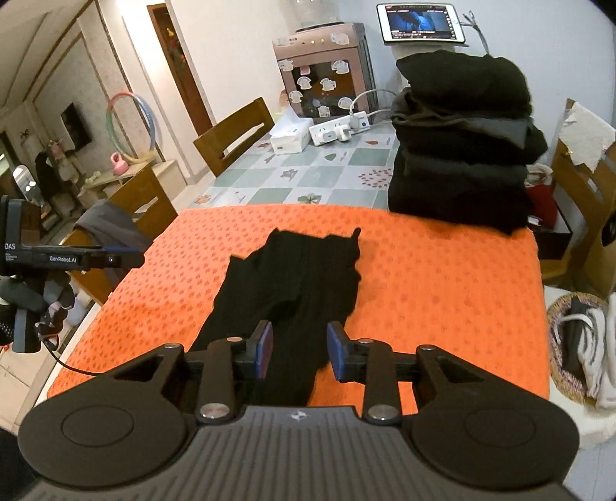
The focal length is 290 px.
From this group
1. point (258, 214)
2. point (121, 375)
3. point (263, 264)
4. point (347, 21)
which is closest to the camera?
point (121, 375)

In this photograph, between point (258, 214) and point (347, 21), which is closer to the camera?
point (258, 214)

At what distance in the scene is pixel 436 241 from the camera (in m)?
0.43

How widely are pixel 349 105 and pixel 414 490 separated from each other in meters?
0.96

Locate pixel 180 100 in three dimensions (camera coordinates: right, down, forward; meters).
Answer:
(-1.257, -1.684, 2.489)

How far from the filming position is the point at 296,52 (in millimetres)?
734

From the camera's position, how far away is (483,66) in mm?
259

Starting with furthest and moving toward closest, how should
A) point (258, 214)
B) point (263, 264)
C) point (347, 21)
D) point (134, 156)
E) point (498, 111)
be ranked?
point (134, 156) → point (347, 21) → point (258, 214) → point (263, 264) → point (498, 111)

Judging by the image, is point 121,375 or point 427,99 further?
point 427,99

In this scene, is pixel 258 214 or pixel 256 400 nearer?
pixel 256 400

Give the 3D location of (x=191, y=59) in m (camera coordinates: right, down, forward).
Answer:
(-0.522, -0.967, 1.059)

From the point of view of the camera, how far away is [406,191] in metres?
0.44

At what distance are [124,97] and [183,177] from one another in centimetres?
118.0

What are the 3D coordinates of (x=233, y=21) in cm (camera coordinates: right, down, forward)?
(-28.0, -99.9, 86.9)

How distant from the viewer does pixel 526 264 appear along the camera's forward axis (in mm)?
341

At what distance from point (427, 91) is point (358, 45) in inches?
21.89

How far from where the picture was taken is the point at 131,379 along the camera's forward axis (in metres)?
0.06

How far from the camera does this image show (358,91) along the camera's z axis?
2.546 feet

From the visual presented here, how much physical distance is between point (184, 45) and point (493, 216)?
143.8 centimetres

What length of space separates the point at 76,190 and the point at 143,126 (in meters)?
2.08

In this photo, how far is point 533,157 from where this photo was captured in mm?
300

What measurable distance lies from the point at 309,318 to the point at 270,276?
105 millimetres

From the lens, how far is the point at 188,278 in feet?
1.71
